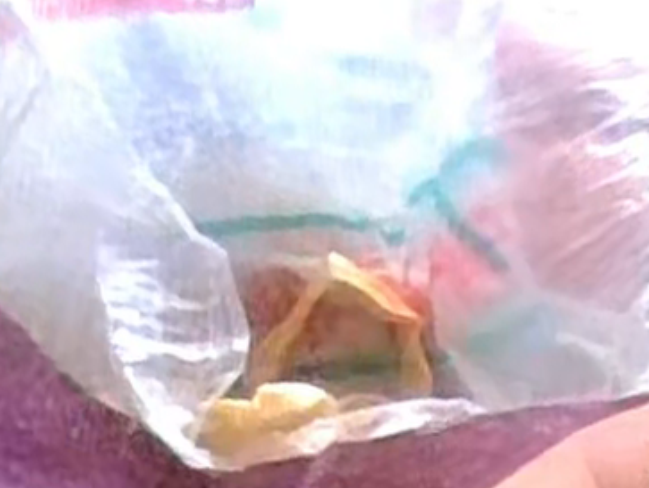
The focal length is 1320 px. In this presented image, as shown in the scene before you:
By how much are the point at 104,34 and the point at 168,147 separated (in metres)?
0.066

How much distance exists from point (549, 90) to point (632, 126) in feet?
0.132

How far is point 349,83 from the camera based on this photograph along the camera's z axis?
2.239 feet

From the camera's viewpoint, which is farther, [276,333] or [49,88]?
[276,333]

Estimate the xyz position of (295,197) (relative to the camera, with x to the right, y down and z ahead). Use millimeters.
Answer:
(-14, -24, 667)

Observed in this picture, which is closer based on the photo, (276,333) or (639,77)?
(639,77)

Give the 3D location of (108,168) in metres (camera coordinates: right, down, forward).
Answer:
(-0.088, -0.031, 0.535)

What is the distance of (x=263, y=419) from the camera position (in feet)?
1.697

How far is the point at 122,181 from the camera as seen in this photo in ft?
1.758

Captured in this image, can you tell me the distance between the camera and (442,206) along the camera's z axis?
0.608m

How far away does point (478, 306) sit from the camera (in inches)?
24.06

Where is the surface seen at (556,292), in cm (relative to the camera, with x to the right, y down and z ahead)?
(10.6, 2.2, 59.8)

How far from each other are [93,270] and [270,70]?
141 mm

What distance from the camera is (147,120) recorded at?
62.1cm

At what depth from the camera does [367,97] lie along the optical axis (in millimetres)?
677

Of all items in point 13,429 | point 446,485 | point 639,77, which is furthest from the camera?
point 639,77

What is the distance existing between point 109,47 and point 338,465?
0.239 m

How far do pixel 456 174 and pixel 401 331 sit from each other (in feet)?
0.332

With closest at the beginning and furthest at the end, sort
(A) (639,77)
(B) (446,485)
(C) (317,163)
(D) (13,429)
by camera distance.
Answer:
1. (B) (446,485)
2. (D) (13,429)
3. (A) (639,77)
4. (C) (317,163)

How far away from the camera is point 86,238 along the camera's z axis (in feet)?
1.807

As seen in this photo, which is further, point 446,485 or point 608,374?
point 608,374

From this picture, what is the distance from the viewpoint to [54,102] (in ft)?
1.727

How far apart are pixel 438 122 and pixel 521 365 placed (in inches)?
4.86
